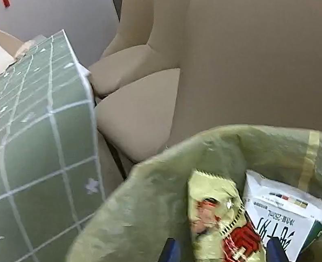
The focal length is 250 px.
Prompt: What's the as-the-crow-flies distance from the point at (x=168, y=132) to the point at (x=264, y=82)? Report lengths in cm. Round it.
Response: It comes to 38 centimeters.

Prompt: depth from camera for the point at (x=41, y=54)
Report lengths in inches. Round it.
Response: I'd estimate 19 inches.

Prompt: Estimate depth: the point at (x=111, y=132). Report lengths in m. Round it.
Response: Estimated at 0.80 meters.

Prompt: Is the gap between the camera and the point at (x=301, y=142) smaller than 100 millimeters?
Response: no

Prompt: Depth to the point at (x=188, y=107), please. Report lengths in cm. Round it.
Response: 42 centimeters or so.

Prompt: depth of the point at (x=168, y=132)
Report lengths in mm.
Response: The camera is 679 millimeters from the point at (x=168, y=132).

